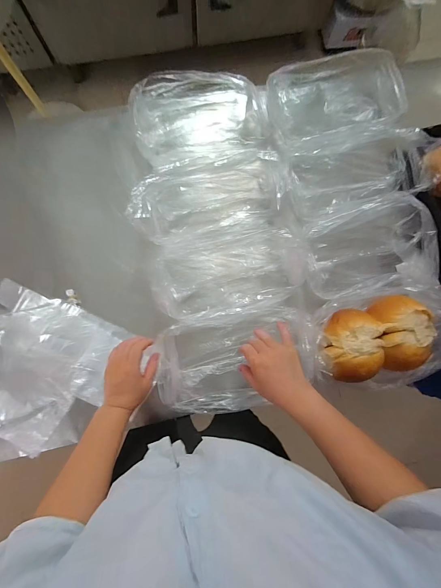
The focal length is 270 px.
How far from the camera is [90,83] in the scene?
1562mm

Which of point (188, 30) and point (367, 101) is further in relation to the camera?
point (188, 30)

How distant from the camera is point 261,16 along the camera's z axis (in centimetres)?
144.2

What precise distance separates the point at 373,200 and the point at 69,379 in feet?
2.617

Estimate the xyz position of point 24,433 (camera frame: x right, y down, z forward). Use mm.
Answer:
(-415, 295, 568)

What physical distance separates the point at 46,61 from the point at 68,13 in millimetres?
238

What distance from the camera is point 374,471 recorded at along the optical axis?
0.351 meters

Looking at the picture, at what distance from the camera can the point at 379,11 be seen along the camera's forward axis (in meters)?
1.370

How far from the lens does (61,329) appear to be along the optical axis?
0.587 meters

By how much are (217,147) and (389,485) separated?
2.338 feet

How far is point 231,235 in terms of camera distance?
684 millimetres

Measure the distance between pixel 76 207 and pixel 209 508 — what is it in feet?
2.285

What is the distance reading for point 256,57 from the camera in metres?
1.651

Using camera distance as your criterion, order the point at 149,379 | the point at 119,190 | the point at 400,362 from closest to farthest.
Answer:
the point at 149,379
the point at 400,362
the point at 119,190

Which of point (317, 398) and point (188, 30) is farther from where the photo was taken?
point (188, 30)

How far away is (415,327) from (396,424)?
181.8 centimetres

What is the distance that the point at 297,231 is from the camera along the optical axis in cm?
68.5

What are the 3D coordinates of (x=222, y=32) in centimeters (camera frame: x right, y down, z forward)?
(1.2, -141.7, 145.1)

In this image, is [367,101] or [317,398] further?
[367,101]

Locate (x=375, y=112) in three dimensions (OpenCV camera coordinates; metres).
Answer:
(0.421, -0.491, 0.726)

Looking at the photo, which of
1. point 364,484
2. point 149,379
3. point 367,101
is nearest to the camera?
point 364,484

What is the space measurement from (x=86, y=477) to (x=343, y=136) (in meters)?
0.872

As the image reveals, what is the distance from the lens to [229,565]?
0.635 feet
